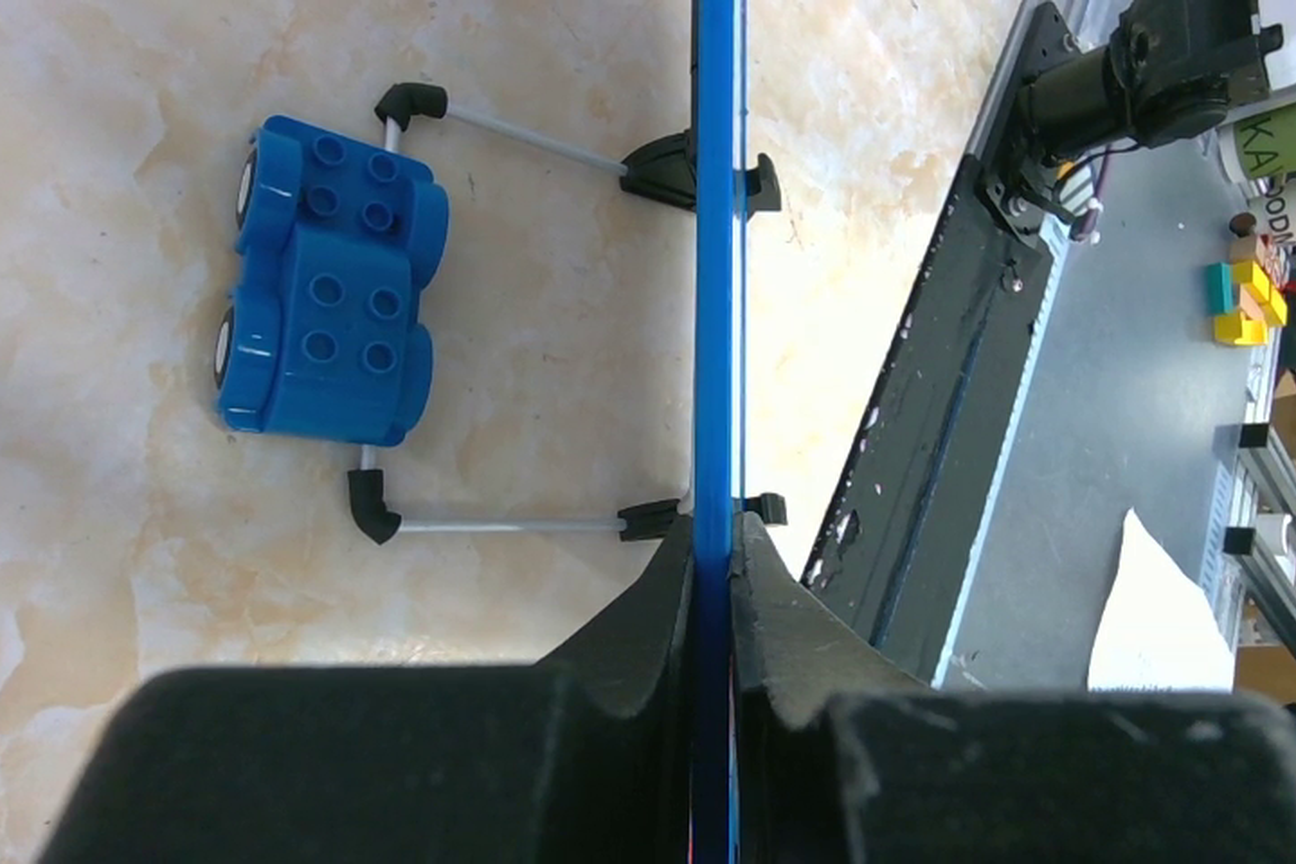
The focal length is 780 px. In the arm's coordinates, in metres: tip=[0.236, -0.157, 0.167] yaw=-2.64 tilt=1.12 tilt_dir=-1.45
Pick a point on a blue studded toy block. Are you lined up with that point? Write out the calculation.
Blue studded toy block: pixel (328, 279)
Going straight down, the gripper lands at: (445, 526)
Gap right in the image ≈ -0.050 m
Gap up in the image ≈ 0.069 m
Image right, in the arm's axes = (cos(yaw), sin(yaw)) = (cos(-2.64), sin(-2.64)) = (-0.877, -0.481)
Image up, in the arm's axes = (-sin(yaw), cos(yaw)) = (0.481, -0.877)
Move = gap right * image right + gap up * image up = -0.050 * (-0.877, -0.481) + 0.069 * (0.481, -0.877) = (0.077, -0.036) m
New position = tip + move = (0.236, -0.157) + (0.077, -0.036) = (0.313, -0.193) m
Distance to move = sqrt(0.077^2 + (-0.036)^2) = 0.085 m
Lined up (within 0.02 m)? 0.085 >= 0.02, so no
